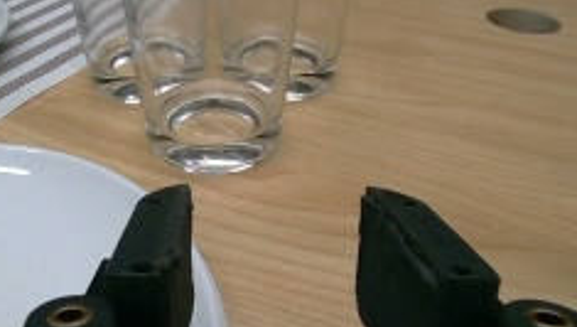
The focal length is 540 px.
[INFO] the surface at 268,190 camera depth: 23 cm
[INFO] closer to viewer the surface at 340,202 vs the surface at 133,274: the surface at 133,274
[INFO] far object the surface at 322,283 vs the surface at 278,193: the surface at 278,193
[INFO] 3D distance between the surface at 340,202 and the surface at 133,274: 16 cm
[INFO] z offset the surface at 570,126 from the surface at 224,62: 8 cm
